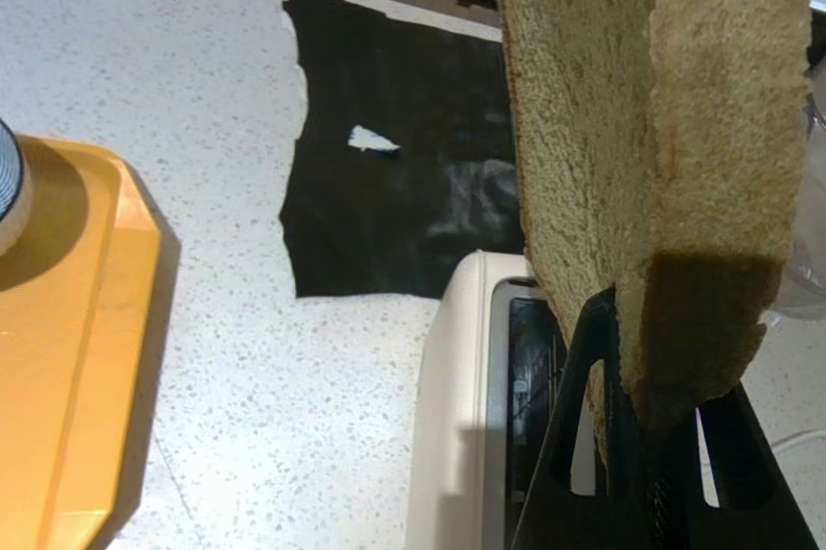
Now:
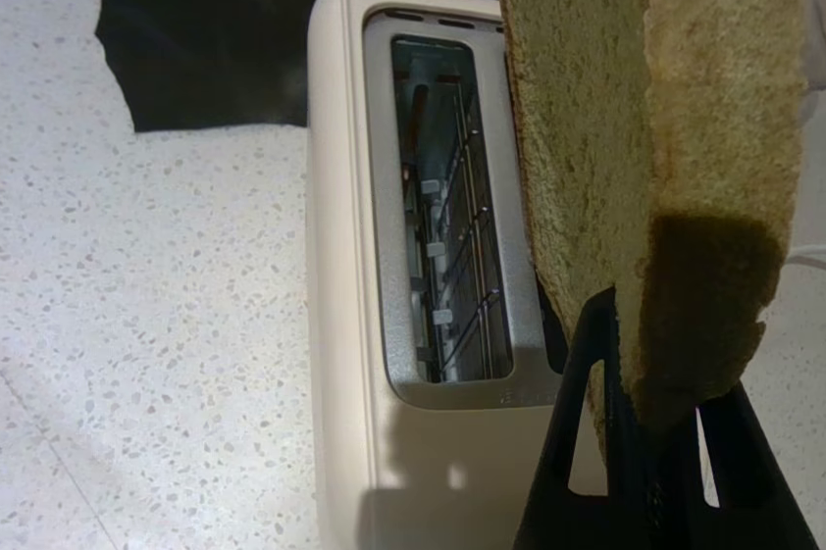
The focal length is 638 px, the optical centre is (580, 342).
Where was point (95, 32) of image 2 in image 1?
[278, 216]
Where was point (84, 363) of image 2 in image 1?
[236, 484]
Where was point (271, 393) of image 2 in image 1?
[369, 523]
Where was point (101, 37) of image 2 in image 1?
[282, 220]
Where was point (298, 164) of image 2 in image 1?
[413, 328]
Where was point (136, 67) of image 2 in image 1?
[303, 244]
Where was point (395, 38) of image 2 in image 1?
[513, 299]
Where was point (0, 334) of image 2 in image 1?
[181, 456]
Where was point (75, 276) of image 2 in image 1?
[238, 413]
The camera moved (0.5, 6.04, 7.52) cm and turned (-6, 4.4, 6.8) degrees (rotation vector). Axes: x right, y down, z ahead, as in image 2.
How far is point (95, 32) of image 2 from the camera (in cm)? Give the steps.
In image 1: (278, 216)
Lens distortion: small
With the camera's turn undone = (278, 216) rotated by (6, -4.4, -6.8) degrees = (189, 181)
Shift in y = 181 - 32 = 149 px
Pixels from centre = 181 - 342 = -161 px
Depth = (focal length * move down - pixels from centre * move ahead) / shift = (638 * 6.04 - (-161) * 7.52) / 149 = (3853.52 - (-1210.72)) / 149 = 5064.24 / 149 = 34.0 cm
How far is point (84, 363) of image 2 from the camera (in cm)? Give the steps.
In image 1: (236, 484)
Lens distortion: small
With the camera's turn undone = (236, 484) rotated by (6, -4.4, -6.8) degrees = (194, 463)
Shift in x = 194 - 84 = 110 px
Pixels from centre = 194 - 580 = -386 px
Depth = (focal length * move right - pixels from centre * move ahead) / shift = (638 * 0.5 - (-386) * 7.52) / 110 = (319 - (-2902.72)) / 110 = 3221.72 / 110 = 29.3 cm
